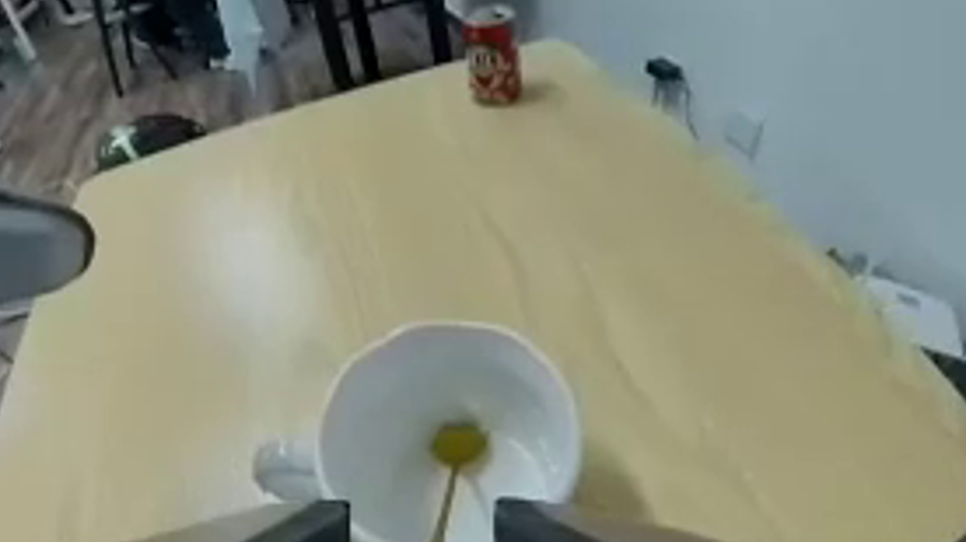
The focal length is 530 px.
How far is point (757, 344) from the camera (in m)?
0.28
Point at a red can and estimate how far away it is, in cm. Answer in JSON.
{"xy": [495, 57], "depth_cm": 47.8}
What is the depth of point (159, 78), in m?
2.74
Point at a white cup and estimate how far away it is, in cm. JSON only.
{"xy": [526, 407], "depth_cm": 21.6}
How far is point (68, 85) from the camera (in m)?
3.03
